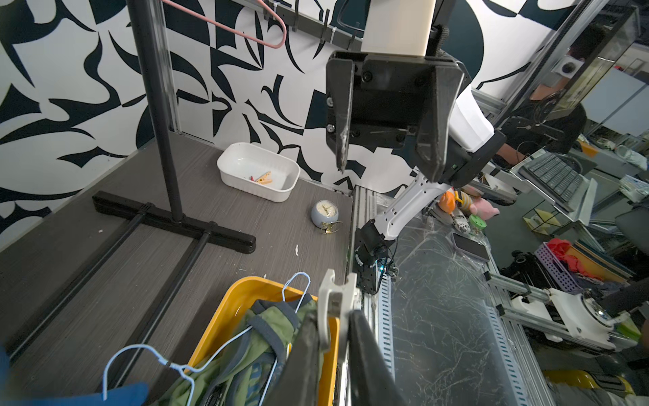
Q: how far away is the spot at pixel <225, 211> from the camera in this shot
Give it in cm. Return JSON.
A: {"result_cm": 66.1}
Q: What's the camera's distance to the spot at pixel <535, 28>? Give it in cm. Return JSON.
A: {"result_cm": 55.4}
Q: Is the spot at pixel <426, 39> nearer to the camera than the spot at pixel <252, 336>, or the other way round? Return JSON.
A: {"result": "spot at pixel <426, 39>"}
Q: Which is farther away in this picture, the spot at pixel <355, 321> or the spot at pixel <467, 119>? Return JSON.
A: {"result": "spot at pixel <467, 119>"}
